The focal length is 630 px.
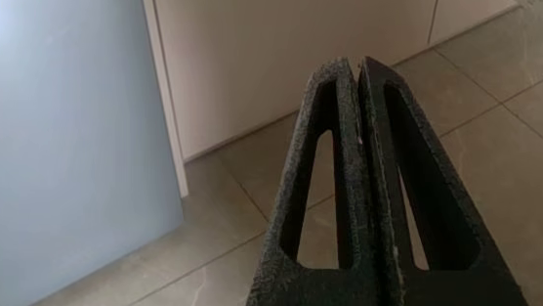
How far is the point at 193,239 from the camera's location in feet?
3.73

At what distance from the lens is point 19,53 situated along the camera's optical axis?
0.73 m

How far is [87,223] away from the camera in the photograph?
98.9 centimetres

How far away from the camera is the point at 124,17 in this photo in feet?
2.56

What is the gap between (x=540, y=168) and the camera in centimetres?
119.6

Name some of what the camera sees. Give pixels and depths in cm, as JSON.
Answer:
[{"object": "tiled floor", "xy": [534, 154], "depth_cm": 121.7}]

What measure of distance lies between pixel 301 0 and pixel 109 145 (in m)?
0.38

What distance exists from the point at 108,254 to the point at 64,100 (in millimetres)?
342

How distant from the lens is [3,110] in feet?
2.54

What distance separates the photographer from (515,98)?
1313 millimetres

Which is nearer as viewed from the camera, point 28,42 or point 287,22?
point 28,42

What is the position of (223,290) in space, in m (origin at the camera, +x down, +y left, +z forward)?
(0.224, 0.079, 1.074)

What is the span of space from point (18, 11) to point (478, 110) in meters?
0.93

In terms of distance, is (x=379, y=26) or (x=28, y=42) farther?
(x=379, y=26)

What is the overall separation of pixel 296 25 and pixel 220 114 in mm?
203

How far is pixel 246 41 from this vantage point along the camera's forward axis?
3.337ft

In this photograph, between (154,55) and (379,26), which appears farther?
(379,26)

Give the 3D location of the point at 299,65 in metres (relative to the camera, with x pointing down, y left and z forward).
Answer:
(-0.160, -0.051, 1.131)
